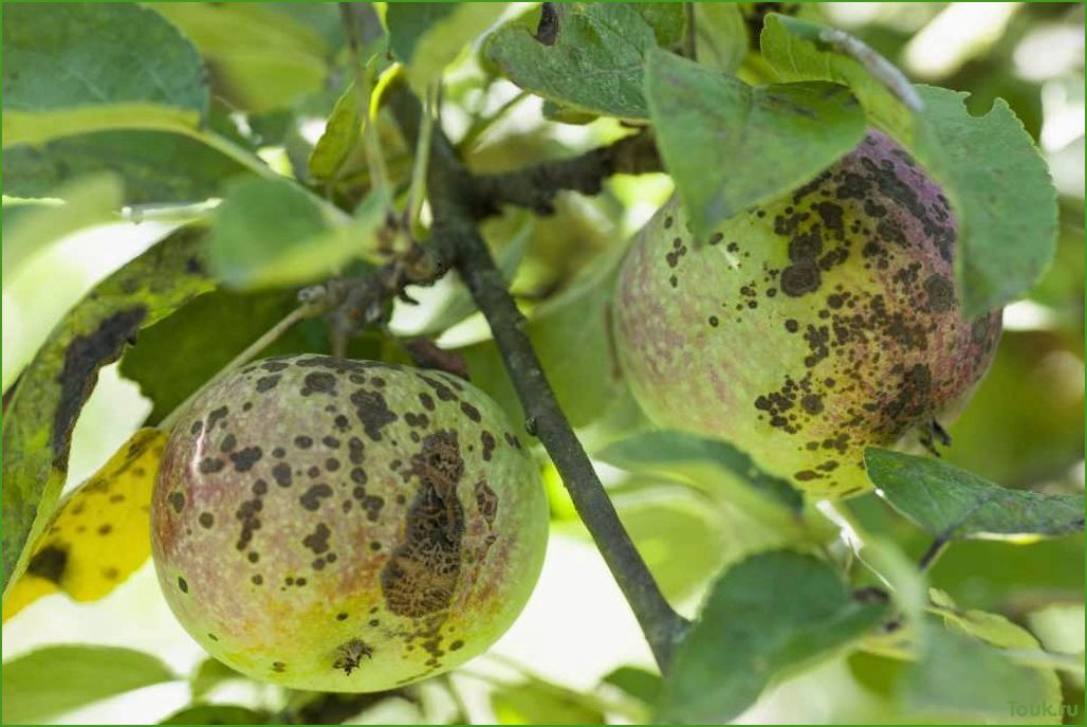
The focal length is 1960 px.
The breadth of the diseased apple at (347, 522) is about 7 centimeters.
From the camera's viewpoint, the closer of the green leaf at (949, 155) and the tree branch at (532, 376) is the green leaf.
